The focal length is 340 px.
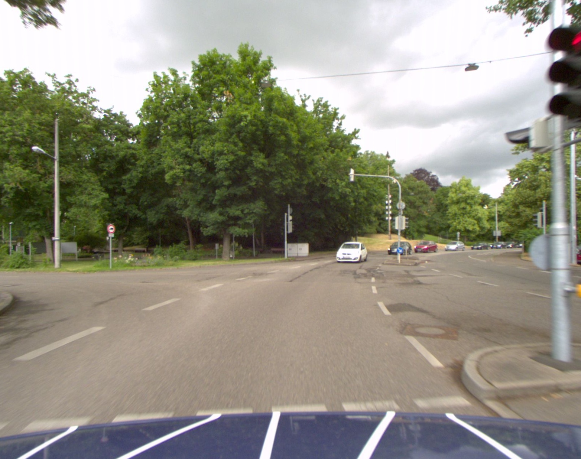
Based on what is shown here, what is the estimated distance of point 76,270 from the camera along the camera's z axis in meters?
22.4

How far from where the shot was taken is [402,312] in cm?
824

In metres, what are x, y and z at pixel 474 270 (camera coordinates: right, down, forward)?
(11.30, 2.54, 21.19)

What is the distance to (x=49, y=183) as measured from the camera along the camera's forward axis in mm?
25350

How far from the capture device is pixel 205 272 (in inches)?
744

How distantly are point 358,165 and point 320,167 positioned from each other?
472 centimetres

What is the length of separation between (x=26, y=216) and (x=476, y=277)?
33.4 meters

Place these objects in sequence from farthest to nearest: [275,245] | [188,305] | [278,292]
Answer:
[275,245] → [278,292] → [188,305]

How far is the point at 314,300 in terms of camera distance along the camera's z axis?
9.88m

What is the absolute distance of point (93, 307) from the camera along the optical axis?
8.68 meters

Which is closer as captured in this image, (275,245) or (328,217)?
(328,217)

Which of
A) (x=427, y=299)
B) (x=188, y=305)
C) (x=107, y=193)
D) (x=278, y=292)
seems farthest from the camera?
(x=107, y=193)

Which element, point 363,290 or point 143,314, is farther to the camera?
point 363,290

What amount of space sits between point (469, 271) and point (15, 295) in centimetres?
2199

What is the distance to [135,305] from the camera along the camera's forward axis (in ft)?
29.1

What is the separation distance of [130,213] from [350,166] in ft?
70.4

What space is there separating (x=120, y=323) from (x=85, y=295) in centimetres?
503

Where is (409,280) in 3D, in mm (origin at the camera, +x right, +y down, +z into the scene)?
(5432, 2327, 15572)

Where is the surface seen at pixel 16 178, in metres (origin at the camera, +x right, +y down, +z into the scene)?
(-19.05, -3.57, 22.90)

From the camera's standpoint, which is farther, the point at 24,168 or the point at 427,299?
the point at 24,168

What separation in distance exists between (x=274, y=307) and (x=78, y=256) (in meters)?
39.1

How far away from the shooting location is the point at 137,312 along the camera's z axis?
25.9 ft

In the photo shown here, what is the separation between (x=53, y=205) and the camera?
26.3 metres
